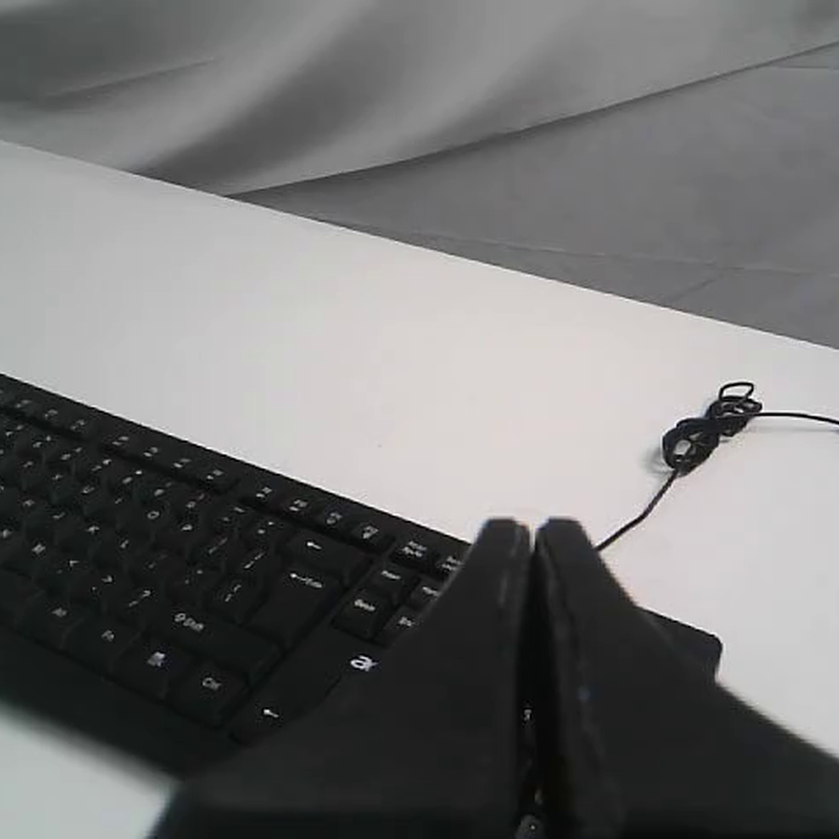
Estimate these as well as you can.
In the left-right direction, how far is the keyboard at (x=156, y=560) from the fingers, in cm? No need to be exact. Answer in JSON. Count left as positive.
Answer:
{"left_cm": 15}
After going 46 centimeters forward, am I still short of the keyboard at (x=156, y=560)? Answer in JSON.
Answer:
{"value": false}
